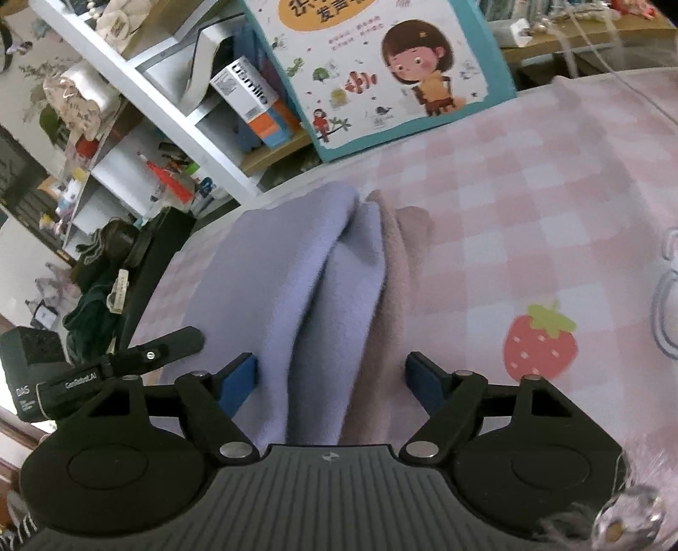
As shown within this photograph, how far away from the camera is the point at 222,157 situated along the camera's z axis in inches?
17.72

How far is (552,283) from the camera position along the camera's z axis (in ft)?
0.443

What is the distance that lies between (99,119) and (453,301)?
60.2 cm

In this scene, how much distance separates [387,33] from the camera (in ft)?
0.805

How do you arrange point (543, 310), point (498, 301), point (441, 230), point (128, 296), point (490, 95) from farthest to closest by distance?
point (128, 296) → point (490, 95) → point (441, 230) → point (498, 301) → point (543, 310)

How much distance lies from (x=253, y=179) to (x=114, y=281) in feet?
1.435

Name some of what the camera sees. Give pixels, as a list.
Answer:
- lavender garment [288,271]

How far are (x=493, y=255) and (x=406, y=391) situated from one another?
0.094 meters

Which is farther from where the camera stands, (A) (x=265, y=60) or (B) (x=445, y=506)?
(A) (x=265, y=60)

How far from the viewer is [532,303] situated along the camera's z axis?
5.41 inches

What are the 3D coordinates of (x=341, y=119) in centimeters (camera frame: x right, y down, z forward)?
(1.4, -19.0, 33.4)

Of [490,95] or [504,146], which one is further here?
[490,95]

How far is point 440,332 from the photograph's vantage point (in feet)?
0.537

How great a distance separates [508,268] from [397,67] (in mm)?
241

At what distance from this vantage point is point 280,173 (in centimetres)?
49.3

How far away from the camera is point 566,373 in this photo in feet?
0.353

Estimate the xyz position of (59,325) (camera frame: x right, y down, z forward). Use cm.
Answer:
(-213.2, 33.8, 181.0)

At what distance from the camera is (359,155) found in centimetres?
34.6
